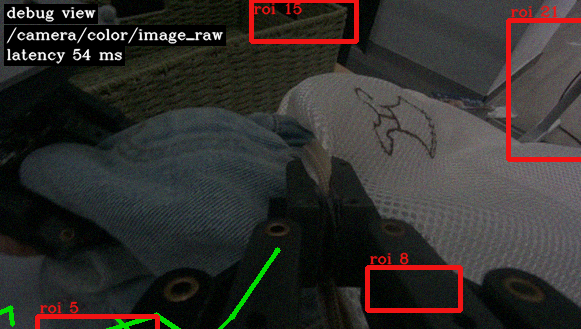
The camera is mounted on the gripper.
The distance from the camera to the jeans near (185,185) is 4.6 inches.
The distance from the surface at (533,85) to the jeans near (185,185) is 83.1 inches.
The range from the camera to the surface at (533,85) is 64.4 inches.
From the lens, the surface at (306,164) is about 4.3 inches away.
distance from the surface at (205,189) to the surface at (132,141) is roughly 1.8 inches
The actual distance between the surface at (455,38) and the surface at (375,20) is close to 18.0 inches.
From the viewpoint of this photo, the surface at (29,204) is 3.7 inches away.
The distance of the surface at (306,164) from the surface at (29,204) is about 3.6 inches.
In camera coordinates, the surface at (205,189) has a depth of 4.6 inches.
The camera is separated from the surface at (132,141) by 5.2 inches.
